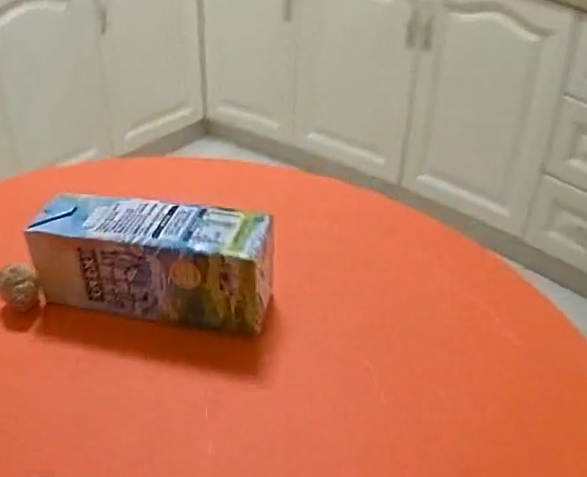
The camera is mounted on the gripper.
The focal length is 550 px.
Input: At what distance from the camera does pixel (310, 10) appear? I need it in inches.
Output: 63.9 in
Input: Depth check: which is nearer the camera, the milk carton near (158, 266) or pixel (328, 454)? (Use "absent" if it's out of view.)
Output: Pixel (328, 454)
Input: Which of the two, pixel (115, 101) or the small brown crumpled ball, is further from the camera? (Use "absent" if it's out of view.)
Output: Pixel (115, 101)
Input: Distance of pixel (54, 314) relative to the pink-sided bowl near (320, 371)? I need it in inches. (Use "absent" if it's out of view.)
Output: absent
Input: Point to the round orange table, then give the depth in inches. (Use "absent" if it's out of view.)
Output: (299, 429), 8.2 in
